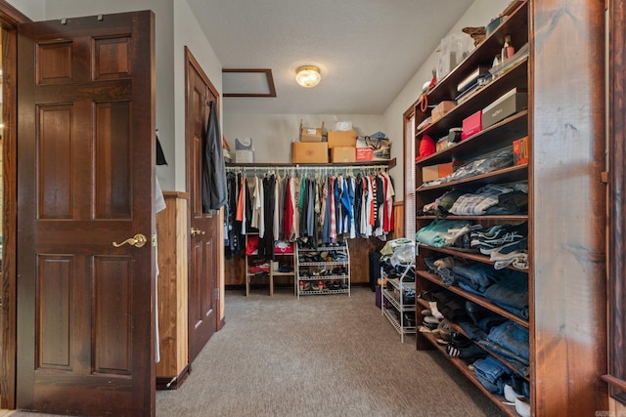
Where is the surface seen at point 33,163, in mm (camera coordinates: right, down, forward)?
(-1480, -238, 1397)

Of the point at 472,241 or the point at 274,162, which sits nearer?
the point at 472,241

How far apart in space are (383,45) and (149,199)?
224cm

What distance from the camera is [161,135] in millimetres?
1698

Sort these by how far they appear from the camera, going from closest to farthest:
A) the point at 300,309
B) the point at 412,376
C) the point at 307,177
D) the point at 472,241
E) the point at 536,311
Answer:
the point at 536,311
the point at 472,241
the point at 412,376
the point at 300,309
the point at 307,177

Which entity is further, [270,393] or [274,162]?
[274,162]

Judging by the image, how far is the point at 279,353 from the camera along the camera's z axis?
79.4 inches

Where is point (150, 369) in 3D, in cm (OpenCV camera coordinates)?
(-81, 80, 131)

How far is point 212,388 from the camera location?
1.61 meters

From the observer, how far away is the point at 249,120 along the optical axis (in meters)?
3.90

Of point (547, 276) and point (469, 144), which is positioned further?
point (469, 144)

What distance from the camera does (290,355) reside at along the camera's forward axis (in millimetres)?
1970

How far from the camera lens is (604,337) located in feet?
3.34

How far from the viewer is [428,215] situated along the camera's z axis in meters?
1.95

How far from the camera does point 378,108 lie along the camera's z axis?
3758mm

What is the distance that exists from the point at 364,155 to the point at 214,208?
2221 millimetres

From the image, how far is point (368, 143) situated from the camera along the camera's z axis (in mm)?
3660

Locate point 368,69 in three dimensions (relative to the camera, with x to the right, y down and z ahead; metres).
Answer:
(0.57, -1.43, 2.72)

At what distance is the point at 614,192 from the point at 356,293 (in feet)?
9.41

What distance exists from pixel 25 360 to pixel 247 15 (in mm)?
2535

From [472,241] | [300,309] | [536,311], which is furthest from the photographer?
[300,309]

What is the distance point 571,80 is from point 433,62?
5.38 feet

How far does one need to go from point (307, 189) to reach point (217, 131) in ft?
4.78
